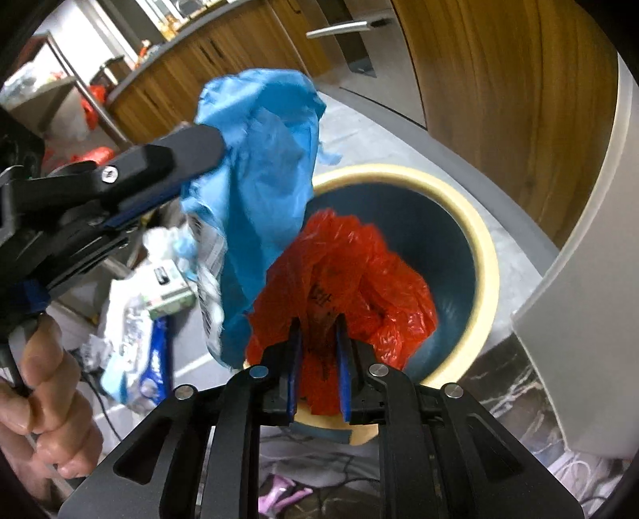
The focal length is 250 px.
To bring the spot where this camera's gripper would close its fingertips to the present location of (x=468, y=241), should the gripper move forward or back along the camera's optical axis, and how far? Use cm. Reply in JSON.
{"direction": "forward", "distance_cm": 5.1}

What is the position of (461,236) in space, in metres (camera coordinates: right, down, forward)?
(0.126, -0.024, 0.194)

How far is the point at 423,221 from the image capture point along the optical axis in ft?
0.827

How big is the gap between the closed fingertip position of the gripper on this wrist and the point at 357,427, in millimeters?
76

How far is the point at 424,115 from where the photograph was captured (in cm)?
46.5

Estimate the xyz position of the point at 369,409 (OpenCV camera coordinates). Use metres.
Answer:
(0.015, 0.045, 0.065)

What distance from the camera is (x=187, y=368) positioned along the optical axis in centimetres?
25.3

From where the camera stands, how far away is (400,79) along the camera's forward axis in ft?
1.450

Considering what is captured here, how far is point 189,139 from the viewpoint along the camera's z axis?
0.064 meters

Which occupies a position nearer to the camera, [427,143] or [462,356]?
[462,356]

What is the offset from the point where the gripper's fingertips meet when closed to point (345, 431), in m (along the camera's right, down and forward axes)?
(0.015, 0.077, 0.009)

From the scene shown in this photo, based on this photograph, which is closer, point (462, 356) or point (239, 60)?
point (462, 356)

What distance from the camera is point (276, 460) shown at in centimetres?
33.0

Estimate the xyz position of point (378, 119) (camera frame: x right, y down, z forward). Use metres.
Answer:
(0.206, -0.523, 0.759)

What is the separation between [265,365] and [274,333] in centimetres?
3.7

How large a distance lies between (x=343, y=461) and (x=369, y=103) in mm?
997

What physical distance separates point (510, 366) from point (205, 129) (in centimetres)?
46.9

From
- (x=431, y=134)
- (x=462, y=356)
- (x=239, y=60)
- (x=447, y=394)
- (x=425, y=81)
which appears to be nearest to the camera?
(x=447, y=394)

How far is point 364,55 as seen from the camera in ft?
1.623

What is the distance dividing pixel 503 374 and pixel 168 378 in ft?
1.637

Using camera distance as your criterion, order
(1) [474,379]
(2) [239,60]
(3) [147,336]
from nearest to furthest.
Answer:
(3) [147,336] < (1) [474,379] < (2) [239,60]

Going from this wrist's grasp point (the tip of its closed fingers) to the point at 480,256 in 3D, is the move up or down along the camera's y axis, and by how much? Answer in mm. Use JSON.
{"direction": "up", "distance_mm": 42}

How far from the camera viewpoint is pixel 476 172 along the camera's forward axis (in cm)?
41.4

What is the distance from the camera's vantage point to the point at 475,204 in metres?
0.472

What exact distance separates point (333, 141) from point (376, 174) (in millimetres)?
672

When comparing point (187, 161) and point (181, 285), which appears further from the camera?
point (181, 285)

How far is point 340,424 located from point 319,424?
0.015m
